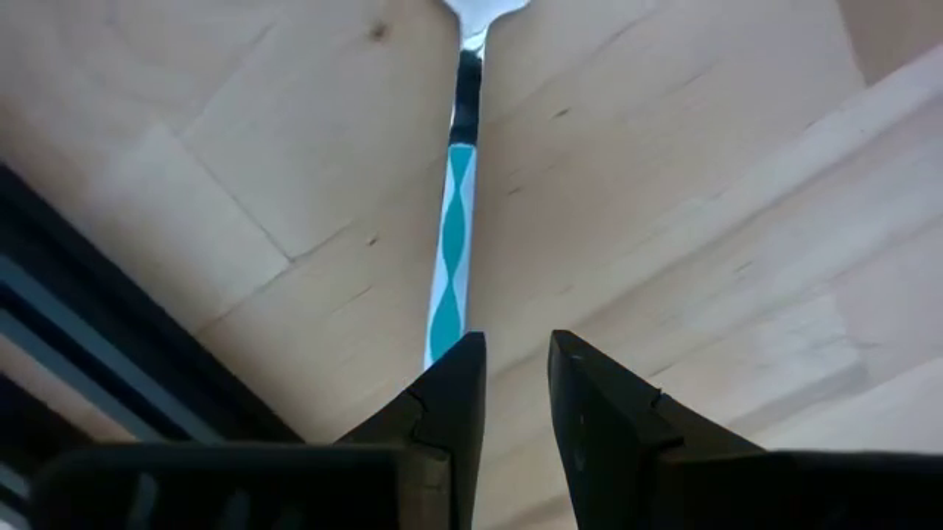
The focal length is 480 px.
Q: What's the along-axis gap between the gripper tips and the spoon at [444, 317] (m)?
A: 0.027 m.
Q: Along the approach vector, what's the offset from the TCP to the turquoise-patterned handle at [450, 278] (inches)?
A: 1.1 in.
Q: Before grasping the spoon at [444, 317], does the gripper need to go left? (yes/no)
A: Yes.
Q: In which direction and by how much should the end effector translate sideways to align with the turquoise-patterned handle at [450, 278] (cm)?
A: Left 1.7 cm.
